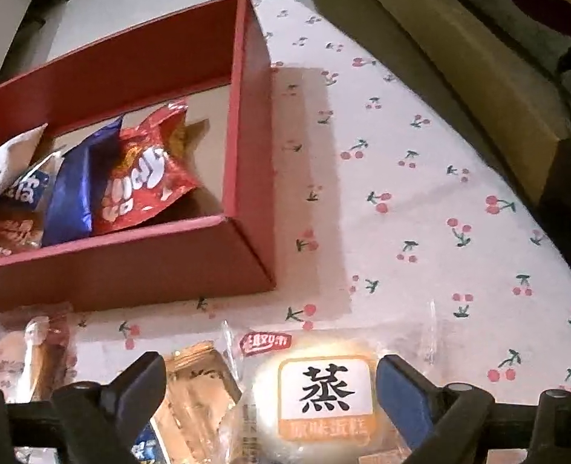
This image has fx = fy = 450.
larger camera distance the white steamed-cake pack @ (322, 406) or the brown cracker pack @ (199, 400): The brown cracker pack
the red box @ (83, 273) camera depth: 8.1 inches
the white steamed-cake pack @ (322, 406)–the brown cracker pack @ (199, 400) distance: 2.5 inches
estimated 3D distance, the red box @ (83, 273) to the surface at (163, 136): 4.3 inches
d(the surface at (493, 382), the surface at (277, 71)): 10.0 inches
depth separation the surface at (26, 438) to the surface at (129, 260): 4.8 inches
